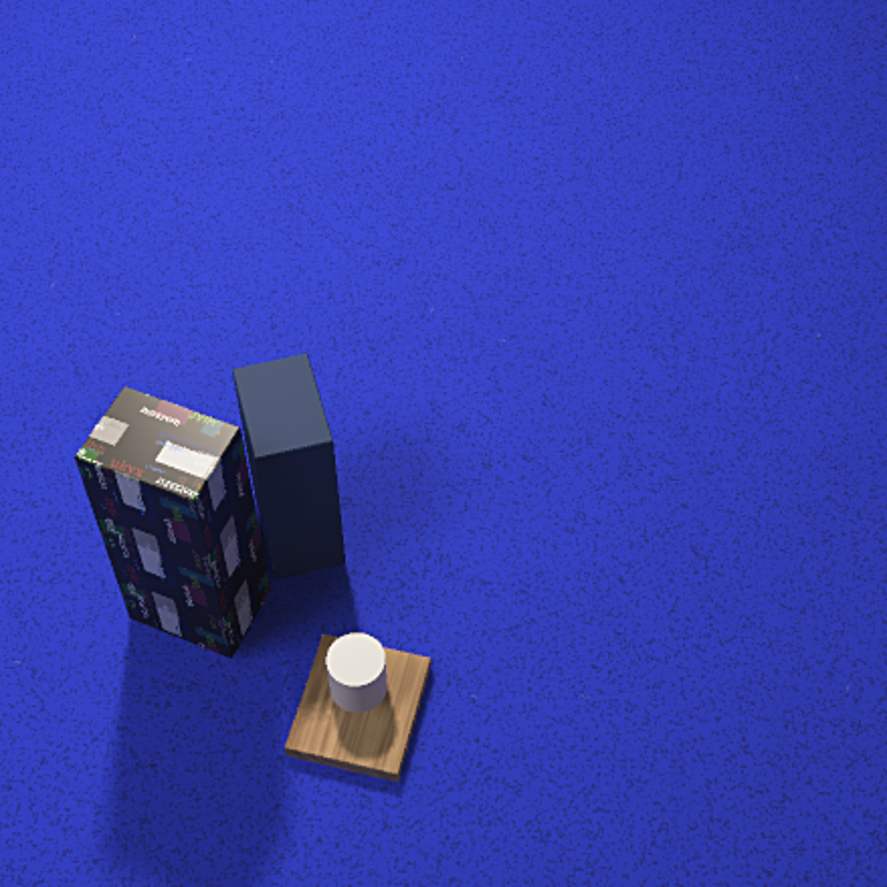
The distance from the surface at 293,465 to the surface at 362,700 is 14.4 cm.
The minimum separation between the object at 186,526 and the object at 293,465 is 0.8 cm.
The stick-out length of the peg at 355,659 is 3.6 cm.
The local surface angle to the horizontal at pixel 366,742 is 0°.
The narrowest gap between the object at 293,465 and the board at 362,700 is 5.1 cm.
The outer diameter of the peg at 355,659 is 3.4 cm.
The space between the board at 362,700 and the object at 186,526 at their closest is 4.7 cm.
